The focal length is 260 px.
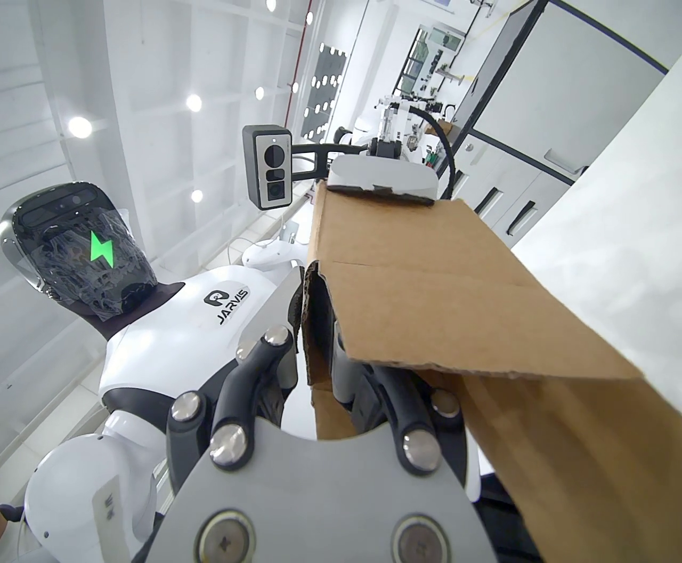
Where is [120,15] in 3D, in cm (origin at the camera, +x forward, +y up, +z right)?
(276.6, 311.1, -261.7)

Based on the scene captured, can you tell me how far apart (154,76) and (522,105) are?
4.796 m

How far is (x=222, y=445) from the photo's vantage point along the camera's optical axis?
2.25 inches

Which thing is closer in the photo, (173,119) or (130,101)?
(130,101)

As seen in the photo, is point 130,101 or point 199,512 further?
point 130,101

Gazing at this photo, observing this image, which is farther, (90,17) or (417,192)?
(90,17)

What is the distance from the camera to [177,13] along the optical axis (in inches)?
132.20

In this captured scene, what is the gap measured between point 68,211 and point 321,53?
7788 millimetres

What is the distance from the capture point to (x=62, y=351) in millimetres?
3557

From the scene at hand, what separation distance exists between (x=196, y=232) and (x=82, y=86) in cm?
282.3

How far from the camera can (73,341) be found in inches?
144.85

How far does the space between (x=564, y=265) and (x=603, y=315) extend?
14.2 cm

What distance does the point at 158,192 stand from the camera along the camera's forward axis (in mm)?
4230

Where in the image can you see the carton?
(427, 277)

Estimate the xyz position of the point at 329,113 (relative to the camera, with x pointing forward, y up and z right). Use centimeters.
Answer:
(675.9, 417.5, -15.4)

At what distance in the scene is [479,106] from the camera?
2.460 feet

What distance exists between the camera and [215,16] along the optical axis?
3.858 metres

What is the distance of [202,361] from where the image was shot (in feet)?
1.069
